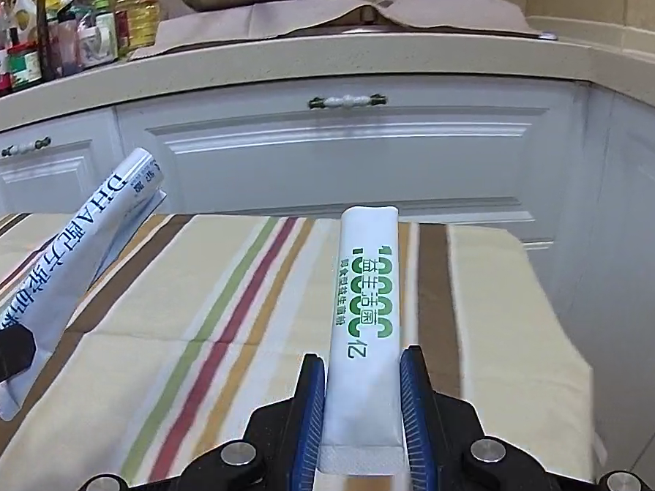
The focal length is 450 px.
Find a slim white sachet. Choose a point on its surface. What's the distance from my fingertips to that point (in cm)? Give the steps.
Where the fingertips would meet: at (365, 380), depth ≈ 12.9 cm
Slim white sachet: at (367, 321), depth ≈ 13.1 cm
Forward = object depth − fingertip depth = 13.1 − 12.9 = 0.2 cm
Right of the fingertips ≈ 0.1 cm
Down from the fingertips ≈ -1.7 cm
Distance = √(forward² + right² + down²) = √(0.2² + 0.1² + (-1.7)²) = 1.7 cm
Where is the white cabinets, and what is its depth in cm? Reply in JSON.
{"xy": [356, 160], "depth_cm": 70.9}
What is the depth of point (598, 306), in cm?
71.8
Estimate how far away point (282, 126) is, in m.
0.678
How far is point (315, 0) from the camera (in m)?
0.681
